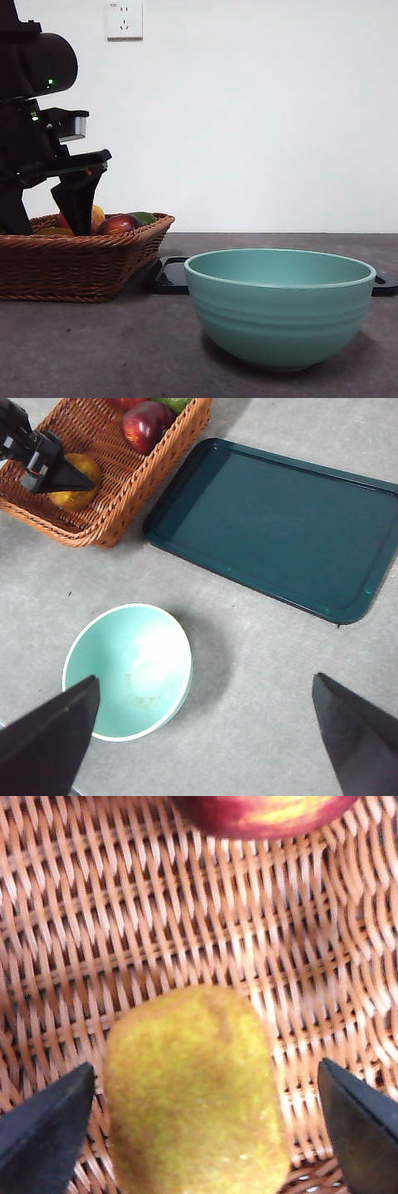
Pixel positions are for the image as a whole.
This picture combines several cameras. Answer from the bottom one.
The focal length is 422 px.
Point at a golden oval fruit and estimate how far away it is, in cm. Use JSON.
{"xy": [196, 1092], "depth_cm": 11.1}
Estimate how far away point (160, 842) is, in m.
0.16
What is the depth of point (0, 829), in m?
0.15
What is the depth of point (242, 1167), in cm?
11.4
